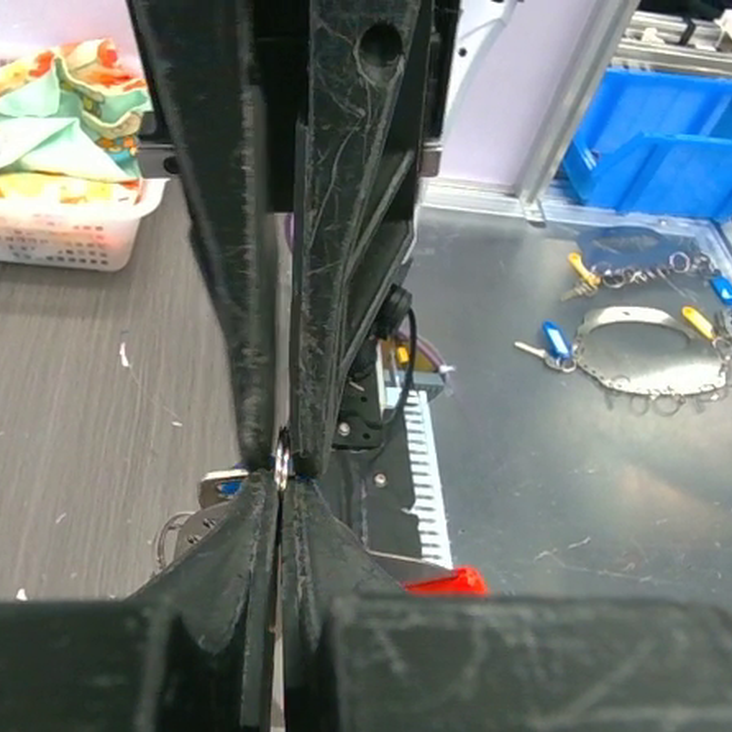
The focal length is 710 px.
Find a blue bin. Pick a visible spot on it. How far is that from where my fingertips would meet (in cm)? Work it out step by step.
Where the fingertips would meet: pixel (275, 483), depth ≈ 14.9 cm
Blue bin: pixel (680, 143), depth ≈ 80.1 cm
Forward = object depth - fingertip depth = 80.1 - 14.9 = 65.2 cm
Right of the fingertips ≈ 45.1 cm
Down from the fingertips ≈ -30.8 cm
Total distance = √(forward² + right² + down²) = √(65.2² + 45.1² + (-30.8)²) = 85.1 cm
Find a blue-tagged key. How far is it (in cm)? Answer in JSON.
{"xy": [724, 288], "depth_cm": 80.8}
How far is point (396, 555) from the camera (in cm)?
55.2
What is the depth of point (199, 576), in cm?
8.8
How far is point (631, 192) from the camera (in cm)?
85.8
